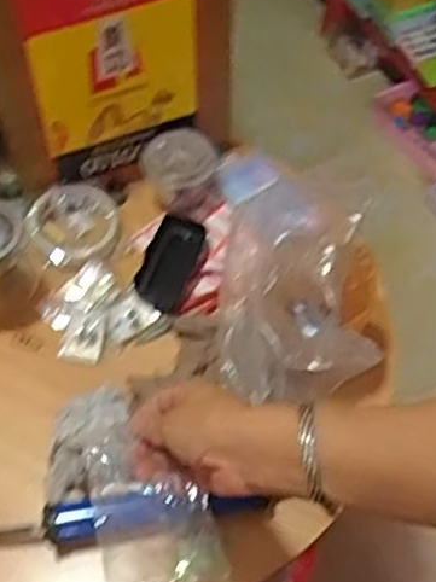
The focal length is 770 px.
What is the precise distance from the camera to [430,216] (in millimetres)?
1588

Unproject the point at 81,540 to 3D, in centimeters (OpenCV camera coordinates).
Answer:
(-11.4, 20.9, 62.9)

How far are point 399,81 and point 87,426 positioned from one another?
1344 millimetres

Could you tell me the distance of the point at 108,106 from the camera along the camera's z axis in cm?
77.7

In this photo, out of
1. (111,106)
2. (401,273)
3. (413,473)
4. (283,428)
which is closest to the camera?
(413,473)

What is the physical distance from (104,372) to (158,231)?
16.6 centimetres

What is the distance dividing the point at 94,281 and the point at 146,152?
0.16 m

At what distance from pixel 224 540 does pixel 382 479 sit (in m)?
0.25

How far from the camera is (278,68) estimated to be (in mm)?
2208

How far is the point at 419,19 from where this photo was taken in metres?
1.69

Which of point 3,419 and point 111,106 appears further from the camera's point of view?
point 111,106

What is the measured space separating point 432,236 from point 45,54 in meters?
1.04

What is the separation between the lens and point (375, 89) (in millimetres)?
1769

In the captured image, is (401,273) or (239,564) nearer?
(239,564)

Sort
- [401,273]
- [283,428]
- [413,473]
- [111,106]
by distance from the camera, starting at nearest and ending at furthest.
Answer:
[413,473], [283,428], [111,106], [401,273]

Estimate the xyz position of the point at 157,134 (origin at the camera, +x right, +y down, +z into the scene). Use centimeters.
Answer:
(-6.5, -16.6, 82.0)

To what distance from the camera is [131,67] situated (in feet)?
2.48

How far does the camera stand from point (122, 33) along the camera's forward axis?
2.369ft

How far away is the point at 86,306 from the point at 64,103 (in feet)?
0.66

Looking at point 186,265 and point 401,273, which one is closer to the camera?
point 186,265

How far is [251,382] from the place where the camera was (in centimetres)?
62.0

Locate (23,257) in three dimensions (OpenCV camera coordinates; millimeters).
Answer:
(-200, -34, 776)

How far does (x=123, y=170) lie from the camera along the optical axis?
84.2 centimetres
